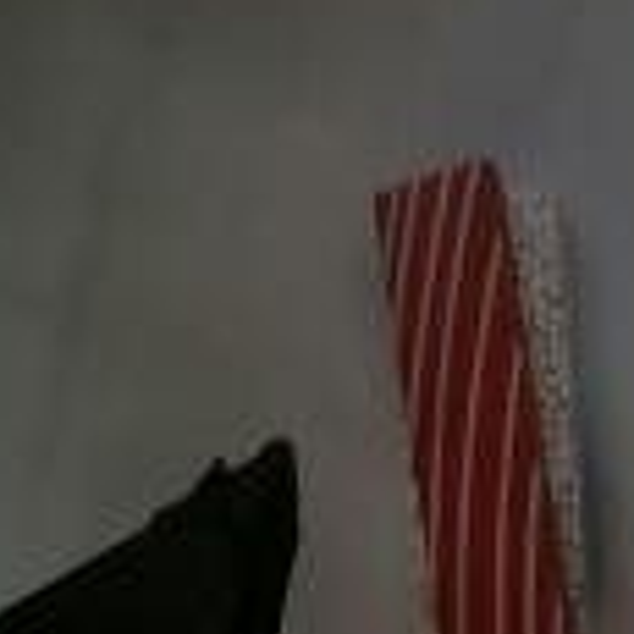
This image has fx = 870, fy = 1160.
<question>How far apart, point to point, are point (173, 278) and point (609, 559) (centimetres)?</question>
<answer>13.5 centimetres</answer>
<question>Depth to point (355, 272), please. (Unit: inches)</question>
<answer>9.2 inches</answer>
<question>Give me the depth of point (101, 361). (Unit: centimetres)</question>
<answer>26.8 centimetres</answer>
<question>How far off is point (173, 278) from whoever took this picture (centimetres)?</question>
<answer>25.8 centimetres</answer>
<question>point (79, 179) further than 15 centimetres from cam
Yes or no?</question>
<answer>Yes</answer>
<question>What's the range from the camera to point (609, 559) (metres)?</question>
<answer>0.200 metres</answer>
